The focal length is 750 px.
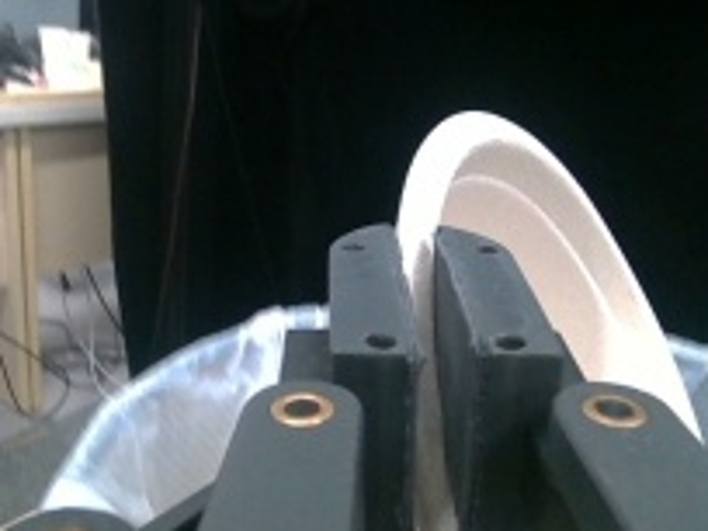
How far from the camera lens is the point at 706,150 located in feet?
3.34

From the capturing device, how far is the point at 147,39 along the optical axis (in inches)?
52.14

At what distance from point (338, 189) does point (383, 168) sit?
12.0 centimetres

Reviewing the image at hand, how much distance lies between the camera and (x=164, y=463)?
7.45 inches

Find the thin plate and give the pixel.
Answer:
[546, 265]

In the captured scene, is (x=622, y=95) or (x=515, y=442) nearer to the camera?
(x=515, y=442)

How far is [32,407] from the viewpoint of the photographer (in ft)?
5.49

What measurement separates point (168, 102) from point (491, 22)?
1.984 ft

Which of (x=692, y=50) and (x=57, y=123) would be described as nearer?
(x=692, y=50)

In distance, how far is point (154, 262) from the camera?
4.939 ft

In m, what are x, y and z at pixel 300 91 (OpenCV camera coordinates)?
(-0.105, -0.337, 1.449)

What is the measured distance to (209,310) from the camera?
1582 millimetres

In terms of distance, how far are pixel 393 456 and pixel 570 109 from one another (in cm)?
111.4

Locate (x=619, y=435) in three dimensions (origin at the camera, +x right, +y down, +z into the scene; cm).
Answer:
(2.4, 1.5, 6.8)

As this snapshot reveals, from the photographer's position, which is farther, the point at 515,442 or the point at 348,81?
the point at 348,81

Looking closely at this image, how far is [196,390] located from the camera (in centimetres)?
20.8

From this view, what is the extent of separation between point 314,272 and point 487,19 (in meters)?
0.62

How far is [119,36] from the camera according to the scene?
1290 millimetres
